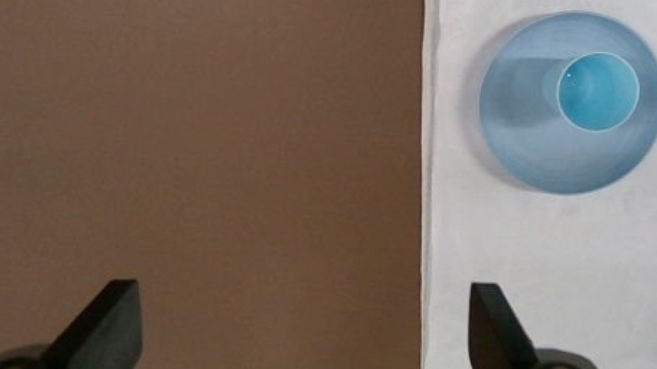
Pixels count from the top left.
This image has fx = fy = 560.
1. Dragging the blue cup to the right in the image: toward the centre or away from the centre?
away from the centre
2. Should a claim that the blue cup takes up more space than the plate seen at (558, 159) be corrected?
yes
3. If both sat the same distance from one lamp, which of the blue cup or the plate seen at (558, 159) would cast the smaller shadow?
the blue cup
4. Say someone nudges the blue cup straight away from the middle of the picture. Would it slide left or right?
right
